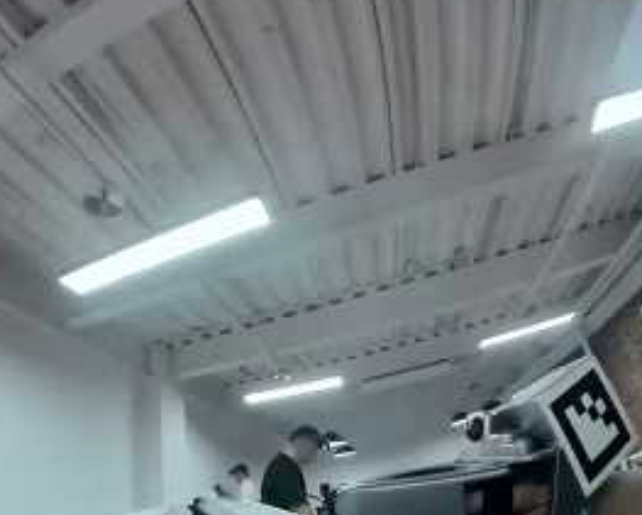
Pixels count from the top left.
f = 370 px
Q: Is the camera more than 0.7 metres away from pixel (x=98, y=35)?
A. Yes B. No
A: A
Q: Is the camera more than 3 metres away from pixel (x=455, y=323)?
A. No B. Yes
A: B
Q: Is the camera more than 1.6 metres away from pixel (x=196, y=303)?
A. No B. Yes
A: B
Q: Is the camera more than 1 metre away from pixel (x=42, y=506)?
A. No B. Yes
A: B
